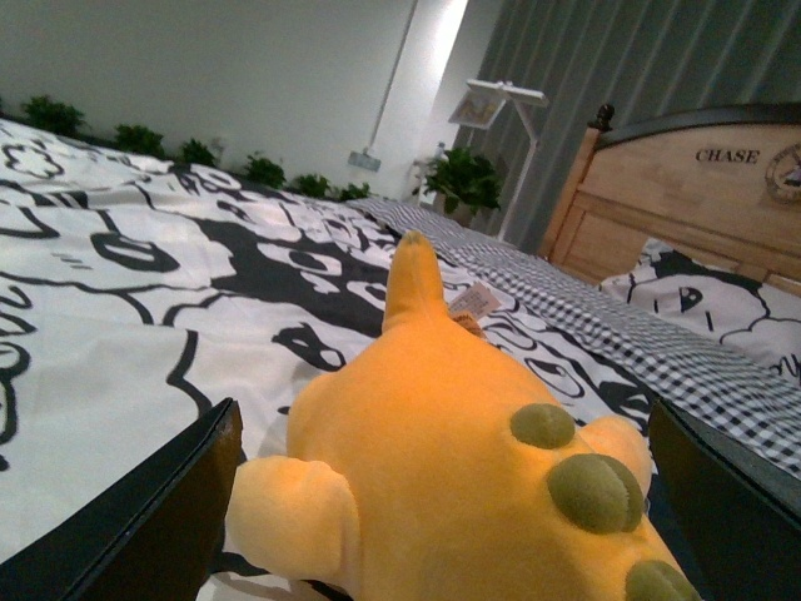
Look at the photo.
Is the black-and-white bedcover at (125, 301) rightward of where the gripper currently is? no
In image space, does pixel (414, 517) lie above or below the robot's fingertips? below
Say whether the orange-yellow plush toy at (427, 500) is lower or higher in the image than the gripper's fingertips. lower
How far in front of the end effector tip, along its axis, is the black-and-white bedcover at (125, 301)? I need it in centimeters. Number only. 27.7
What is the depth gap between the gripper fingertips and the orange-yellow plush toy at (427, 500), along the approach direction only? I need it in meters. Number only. 0.026
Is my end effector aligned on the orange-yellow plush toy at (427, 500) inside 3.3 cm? no
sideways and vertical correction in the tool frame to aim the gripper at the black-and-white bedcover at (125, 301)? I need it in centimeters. left 23.5, down 13.1
